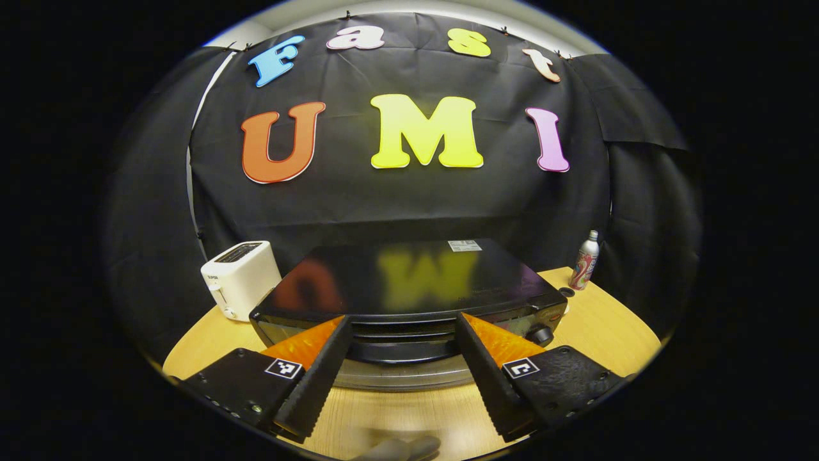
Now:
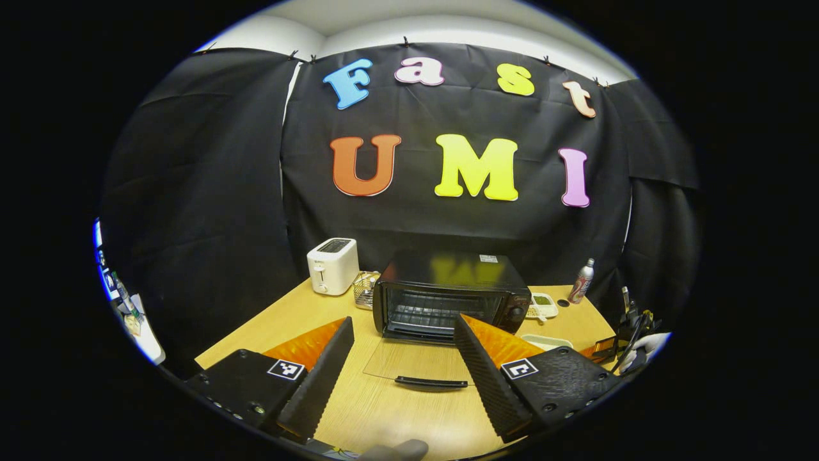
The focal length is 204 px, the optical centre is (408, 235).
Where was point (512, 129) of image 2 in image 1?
[467, 87]
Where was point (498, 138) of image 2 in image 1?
[451, 96]
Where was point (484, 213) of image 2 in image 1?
[441, 186]
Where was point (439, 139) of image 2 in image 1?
[374, 101]
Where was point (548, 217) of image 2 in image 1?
[523, 185]
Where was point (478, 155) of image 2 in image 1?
[427, 115]
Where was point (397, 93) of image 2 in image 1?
[326, 60]
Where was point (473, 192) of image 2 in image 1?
[424, 160]
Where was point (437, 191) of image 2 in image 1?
[375, 162]
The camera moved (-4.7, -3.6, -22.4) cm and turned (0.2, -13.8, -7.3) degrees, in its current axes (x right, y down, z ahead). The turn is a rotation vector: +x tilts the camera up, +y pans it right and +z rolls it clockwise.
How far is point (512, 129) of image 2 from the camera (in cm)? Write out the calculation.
Match in image 1: (467, 87)
Lens distortion: too large to triangulate
Estimated depth ≈ 64.9 cm
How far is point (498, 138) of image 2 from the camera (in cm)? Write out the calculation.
Match in image 1: (451, 96)
Lens distortion: too large to triangulate
Estimated depth ≈ 66.9 cm
